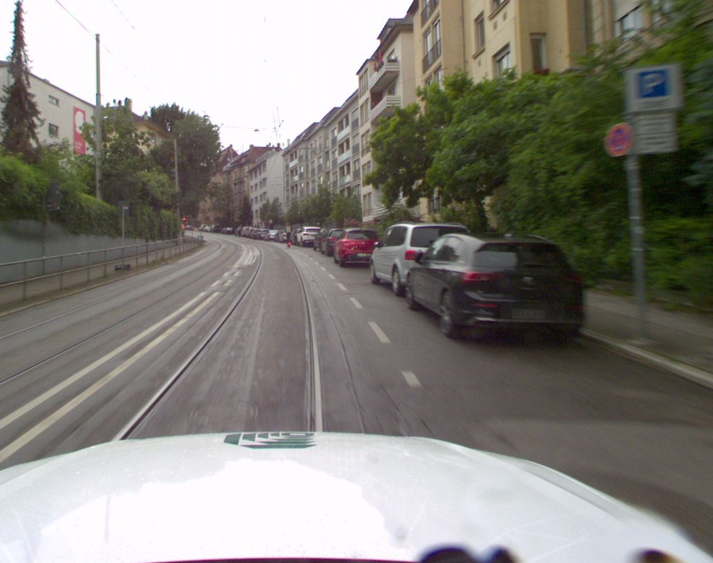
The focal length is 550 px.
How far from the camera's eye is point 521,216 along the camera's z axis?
52.1 ft

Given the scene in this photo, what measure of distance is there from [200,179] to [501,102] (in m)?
66.0

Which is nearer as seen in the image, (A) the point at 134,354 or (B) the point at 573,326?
(A) the point at 134,354

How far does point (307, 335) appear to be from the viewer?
7582 mm

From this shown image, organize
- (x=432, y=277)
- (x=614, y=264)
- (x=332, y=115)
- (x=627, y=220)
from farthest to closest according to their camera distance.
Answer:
1. (x=332, y=115)
2. (x=614, y=264)
3. (x=627, y=220)
4. (x=432, y=277)

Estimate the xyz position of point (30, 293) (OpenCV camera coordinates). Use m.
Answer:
(-8.05, 0.34, 12.53)

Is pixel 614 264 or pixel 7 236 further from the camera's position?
pixel 7 236

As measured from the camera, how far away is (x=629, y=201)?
11.8 meters

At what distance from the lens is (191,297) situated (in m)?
12.3

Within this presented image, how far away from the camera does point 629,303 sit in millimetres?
10616

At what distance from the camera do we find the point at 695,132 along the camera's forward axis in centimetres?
898

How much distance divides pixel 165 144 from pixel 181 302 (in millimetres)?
67622

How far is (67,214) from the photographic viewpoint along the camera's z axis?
62.9ft

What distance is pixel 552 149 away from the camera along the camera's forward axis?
11.4 metres

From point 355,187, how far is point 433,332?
2215 inches

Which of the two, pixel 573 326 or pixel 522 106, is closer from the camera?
pixel 573 326

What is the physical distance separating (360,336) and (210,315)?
311 centimetres

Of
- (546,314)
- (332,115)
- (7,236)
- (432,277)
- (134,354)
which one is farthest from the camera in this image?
(332,115)

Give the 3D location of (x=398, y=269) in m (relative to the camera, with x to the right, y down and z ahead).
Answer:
(0.80, -0.29, 12.35)

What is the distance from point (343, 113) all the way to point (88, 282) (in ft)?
180

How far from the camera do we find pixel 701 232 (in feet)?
32.6

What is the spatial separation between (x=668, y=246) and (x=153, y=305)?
9.49m

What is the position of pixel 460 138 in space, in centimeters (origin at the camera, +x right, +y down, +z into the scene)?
(284, -406, 1613)
